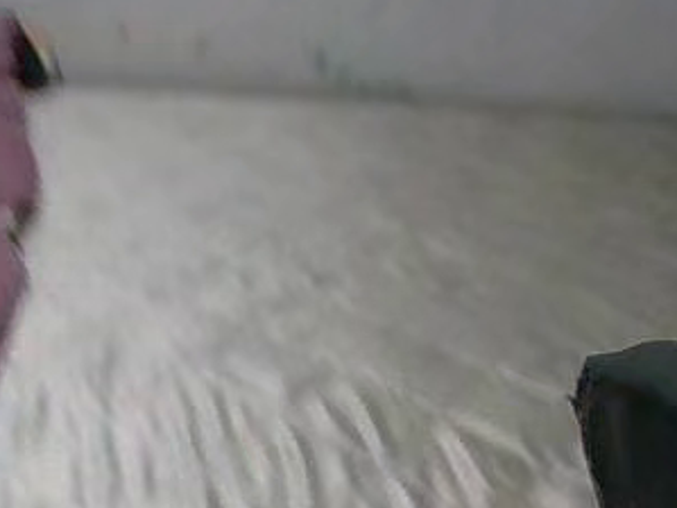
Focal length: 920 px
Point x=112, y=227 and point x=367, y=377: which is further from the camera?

It's point x=112, y=227.

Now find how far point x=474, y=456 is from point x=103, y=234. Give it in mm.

I get 451 millimeters.

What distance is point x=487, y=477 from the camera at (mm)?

Roughly 697 millimeters.

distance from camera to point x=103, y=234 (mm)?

Around 942 millimeters.

